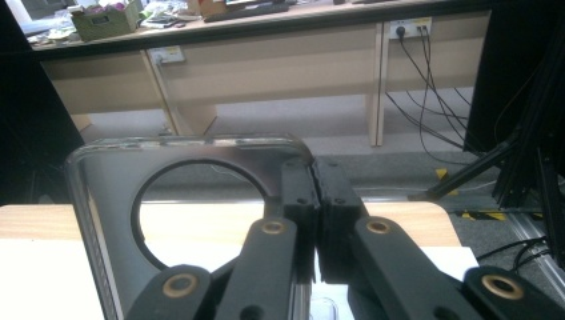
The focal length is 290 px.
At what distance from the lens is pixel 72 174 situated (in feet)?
0.423

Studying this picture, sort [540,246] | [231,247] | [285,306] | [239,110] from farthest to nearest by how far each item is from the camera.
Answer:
[239,110]
[540,246]
[231,247]
[285,306]

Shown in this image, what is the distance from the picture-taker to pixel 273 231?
0.069 m

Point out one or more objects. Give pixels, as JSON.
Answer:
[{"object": "round cutout", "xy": [200, 166]}]

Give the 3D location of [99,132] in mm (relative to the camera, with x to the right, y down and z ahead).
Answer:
(-1489, -225, 2342)

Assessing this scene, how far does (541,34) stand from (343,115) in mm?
1194

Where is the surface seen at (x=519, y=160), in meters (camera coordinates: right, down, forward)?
(0.855, 0.001, 1.038)

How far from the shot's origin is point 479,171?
112.6 centimetres

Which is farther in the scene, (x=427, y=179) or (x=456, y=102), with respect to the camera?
(x=456, y=102)

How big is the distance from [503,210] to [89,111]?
2.216 metres

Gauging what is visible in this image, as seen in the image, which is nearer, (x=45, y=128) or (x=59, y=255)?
(x=59, y=255)

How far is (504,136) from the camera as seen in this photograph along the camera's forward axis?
1.187 m

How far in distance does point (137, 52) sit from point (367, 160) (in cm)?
134.4

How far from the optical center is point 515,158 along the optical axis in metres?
1.053

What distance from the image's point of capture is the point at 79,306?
1.086 feet

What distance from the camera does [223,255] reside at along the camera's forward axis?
0.359 metres

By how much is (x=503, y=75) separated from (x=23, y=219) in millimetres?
1460

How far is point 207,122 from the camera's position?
2.076 metres
